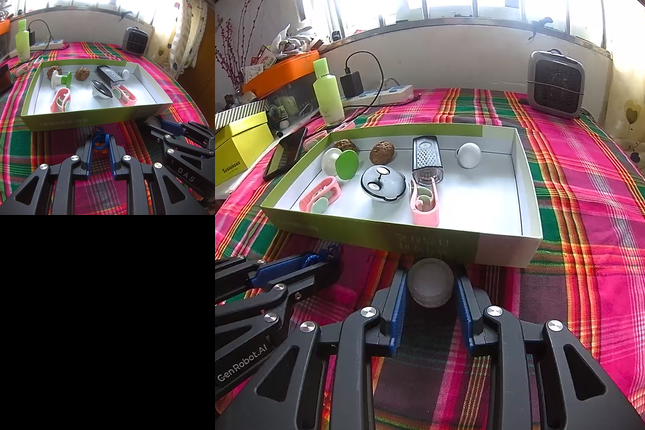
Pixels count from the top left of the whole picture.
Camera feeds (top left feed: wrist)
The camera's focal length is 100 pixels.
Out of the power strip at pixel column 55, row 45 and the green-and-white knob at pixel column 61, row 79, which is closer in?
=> Comparing how far the power strip at pixel column 55, row 45 and the green-and-white knob at pixel column 61, row 79 are from the camera, the nearer is the green-and-white knob.
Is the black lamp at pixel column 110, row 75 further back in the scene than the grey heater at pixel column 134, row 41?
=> nope
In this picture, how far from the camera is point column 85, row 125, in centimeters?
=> Point column 85, row 125 lies at roughly 13.2 centimeters from the camera.
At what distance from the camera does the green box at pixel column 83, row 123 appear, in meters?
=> In this image, the depth of the green box at pixel column 83, row 123 is roughly 0.126 meters.
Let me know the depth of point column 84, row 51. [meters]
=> The depth of point column 84, row 51 is 0.335 meters.
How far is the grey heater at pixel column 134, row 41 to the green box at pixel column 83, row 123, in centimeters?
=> distance from the grey heater at pixel column 134, row 41 to the green box at pixel column 83, row 123 is roughly 43.2 centimeters
